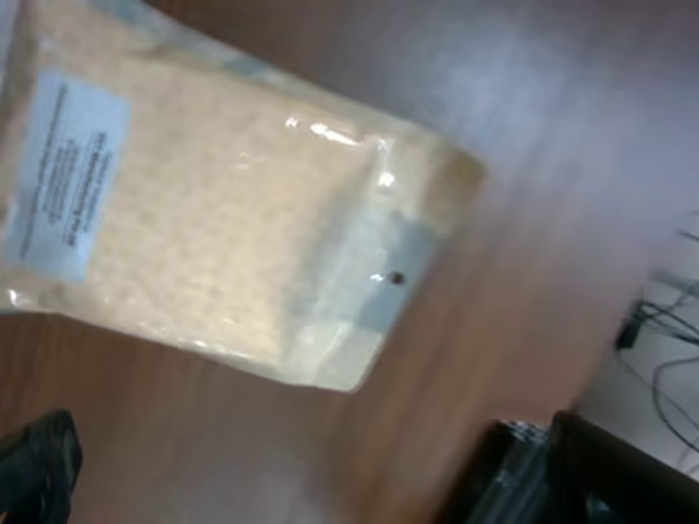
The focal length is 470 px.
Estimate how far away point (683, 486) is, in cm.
6.5
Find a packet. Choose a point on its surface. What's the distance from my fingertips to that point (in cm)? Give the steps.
Where the fingertips would meet: at (312, 433), depth ≈ 9.5 cm
Packet: at (195, 205), depth ≈ 20.7 cm
Forward = object depth - fingertip depth = 20.7 - 9.5 = 11.2 cm
Right of the fingertips ≈ -5.1 cm
Down from the fingertips ≈ -5.9 cm
Distance = √(forward² + right² + down²) = √(11.2² + (-5.1)² + (-5.9)²) = 13.6 cm
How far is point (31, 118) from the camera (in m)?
0.17
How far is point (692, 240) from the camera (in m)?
1.18
